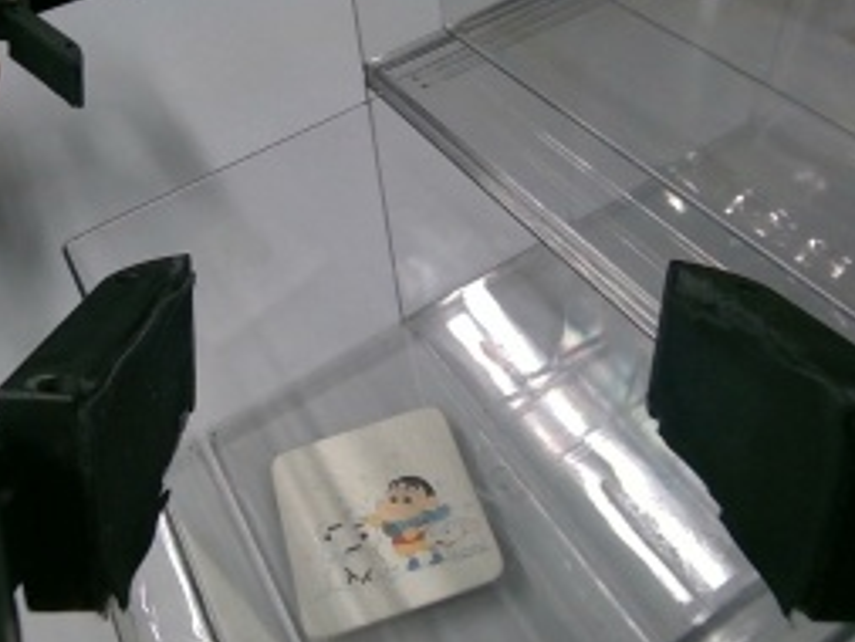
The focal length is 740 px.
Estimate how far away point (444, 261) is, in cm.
26.4
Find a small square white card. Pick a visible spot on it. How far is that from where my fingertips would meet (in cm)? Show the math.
Where the fingertips would meet: pixel (408, 292), depth ≈ 11.2 cm
Small square white card: pixel (390, 542), depth ≈ 21.9 cm
Ahead = object depth - fingertip depth = 21.9 - 11.2 = 10.7 cm
Right of the fingertips ≈ 0.3 cm
Down from the fingertips ≈ 8.1 cm
Total distance = sqrt(ahead^2 + right^2 + down^2) = sqrt(10.7^2 + 0.3^2 + 8.1^2) = 13.4 cm
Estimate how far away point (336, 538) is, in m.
0.224
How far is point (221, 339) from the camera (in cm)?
28.7
